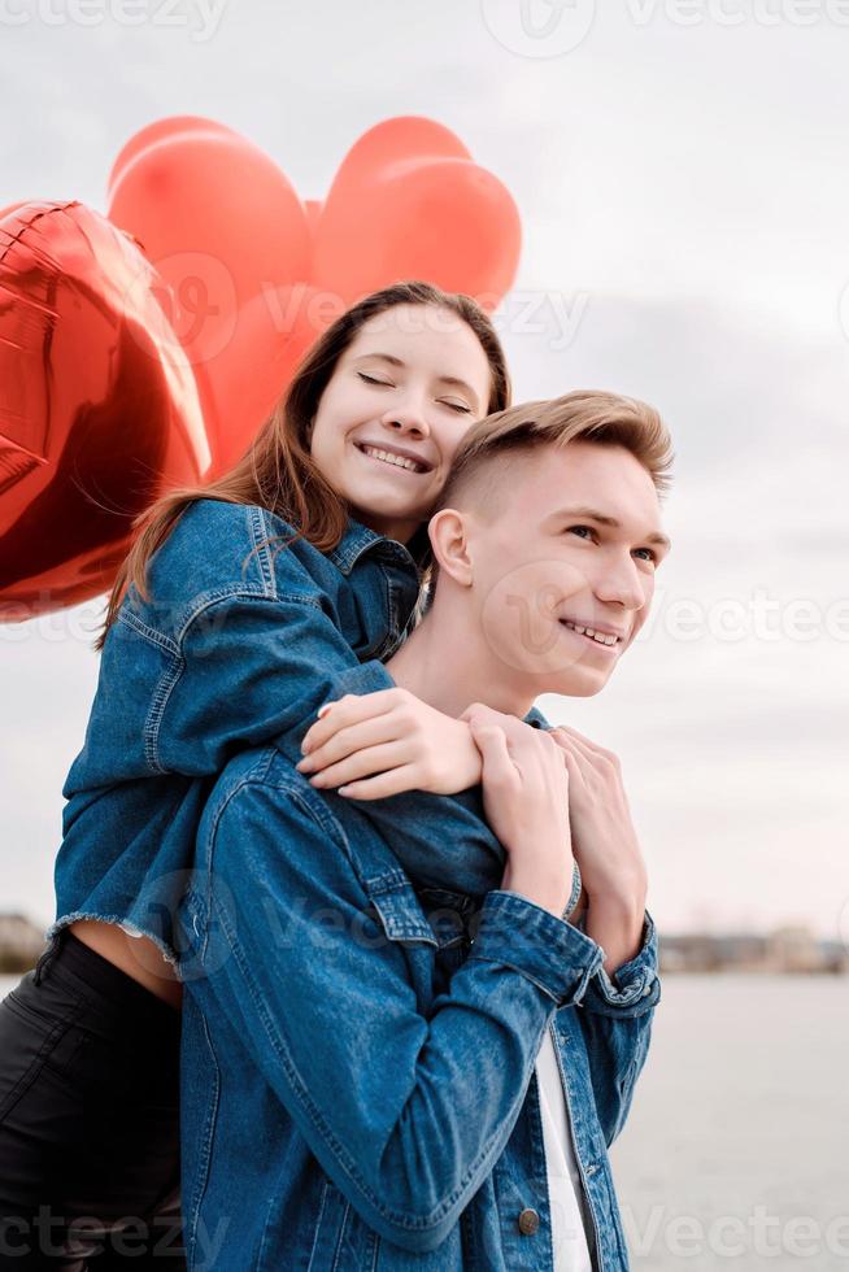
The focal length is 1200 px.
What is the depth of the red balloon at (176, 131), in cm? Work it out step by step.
Opposite edges: (107, 191), (237, 134)
Real span: about 35.0 cm
Span in pixels = sqrt((237 - 107)^2 + (191 - 134)^2) = 142 px
Distance = focal length * real span / span in pixels = 1200 * 35.0 / 142 = 295.8 cm
